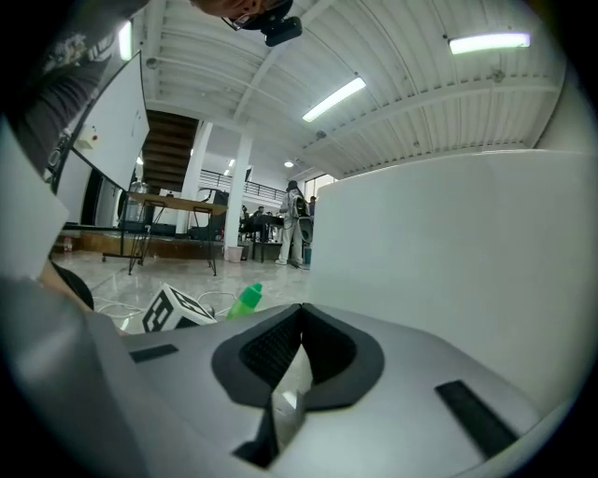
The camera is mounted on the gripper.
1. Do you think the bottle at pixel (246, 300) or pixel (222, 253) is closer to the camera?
the bottle at pixel (246, 300)
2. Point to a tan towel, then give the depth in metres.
I can't find the tan towel in this picture.
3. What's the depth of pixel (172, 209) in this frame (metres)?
2.38 metres
